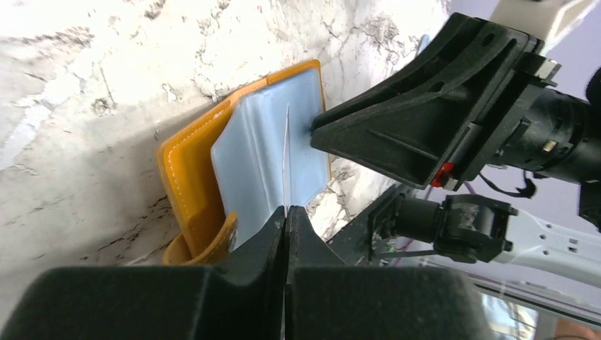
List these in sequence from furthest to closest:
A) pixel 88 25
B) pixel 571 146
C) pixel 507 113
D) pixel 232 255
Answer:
1. pixel 571 146
2. pixel 507 113
3. pixel 88 25
4. pixel 232 255

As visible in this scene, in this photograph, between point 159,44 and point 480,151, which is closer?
point 159,44

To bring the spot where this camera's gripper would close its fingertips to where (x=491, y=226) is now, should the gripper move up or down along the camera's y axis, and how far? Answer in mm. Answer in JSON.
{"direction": "down", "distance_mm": 47}

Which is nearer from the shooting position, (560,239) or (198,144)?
(198,144)

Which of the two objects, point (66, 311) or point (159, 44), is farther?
point (159, 44)

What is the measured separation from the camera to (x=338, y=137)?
0.662 feet

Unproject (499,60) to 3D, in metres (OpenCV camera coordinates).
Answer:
(0.104, -0.060, 0.161)

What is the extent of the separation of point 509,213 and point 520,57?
28.6cm

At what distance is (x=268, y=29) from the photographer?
18.4 centimetres

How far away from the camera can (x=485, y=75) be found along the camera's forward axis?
0.168m

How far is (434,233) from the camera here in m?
0.423

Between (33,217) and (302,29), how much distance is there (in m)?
0.183

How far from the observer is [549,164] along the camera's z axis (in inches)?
8.04

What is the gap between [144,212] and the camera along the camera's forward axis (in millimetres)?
139

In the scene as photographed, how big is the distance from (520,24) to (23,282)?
26.6 cm

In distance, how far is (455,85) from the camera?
0.170 m

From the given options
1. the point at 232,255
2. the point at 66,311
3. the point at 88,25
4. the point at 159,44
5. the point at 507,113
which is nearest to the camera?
the point at 66,311

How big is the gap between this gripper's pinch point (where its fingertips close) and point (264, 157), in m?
0.045

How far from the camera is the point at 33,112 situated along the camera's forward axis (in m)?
0.100

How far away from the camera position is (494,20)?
0.640ft

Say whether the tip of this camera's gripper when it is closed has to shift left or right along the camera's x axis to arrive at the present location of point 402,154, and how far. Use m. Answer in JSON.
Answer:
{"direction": "right", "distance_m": 0.074}

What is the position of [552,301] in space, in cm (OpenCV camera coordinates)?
(52.9, 27.1, 64.6)

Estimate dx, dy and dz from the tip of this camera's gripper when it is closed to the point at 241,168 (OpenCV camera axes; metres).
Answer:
(-0.025, -0.021, 0.010)

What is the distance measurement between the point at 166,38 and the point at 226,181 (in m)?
0.068

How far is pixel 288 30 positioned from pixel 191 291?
198mm

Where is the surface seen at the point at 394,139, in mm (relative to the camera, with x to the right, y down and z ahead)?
(58, -22, 196)

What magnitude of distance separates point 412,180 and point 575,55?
1.809 ft
